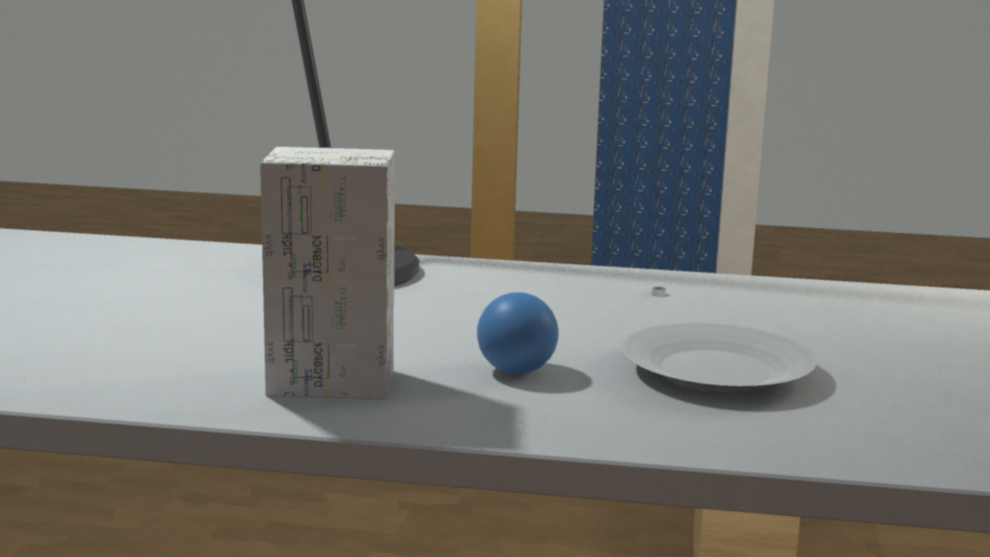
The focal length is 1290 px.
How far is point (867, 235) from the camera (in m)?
5.47
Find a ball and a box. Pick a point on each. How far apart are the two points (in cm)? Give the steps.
Ball: pixel (517, 333), depth ≈ 101.8 cm
Box: pixel (328, 271), depth ≈ 96.5 cm
Offset across the image ≈ 15.0 cm
Depth offset = 101.8 − 96.5 = 5.3 cm
Total distance = √(offset across the image² + depth offset²) = √(15.0² + 5.3²) = 15.9 cm
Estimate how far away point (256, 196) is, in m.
5.88
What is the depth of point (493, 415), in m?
0.97
